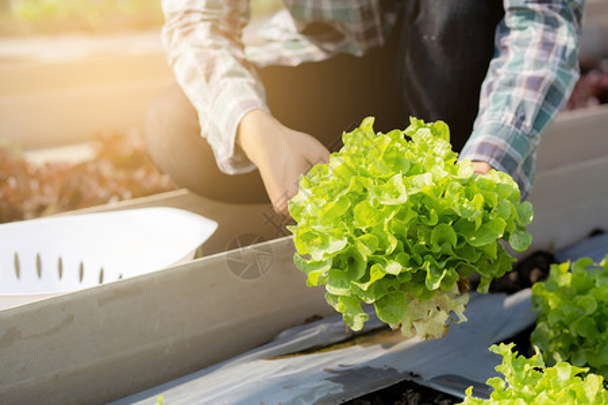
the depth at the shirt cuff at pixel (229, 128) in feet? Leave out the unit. 5
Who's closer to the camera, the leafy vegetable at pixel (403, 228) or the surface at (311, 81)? leafy vegetable at pixel (403, 228)
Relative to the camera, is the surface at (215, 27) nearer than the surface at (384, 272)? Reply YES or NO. NO
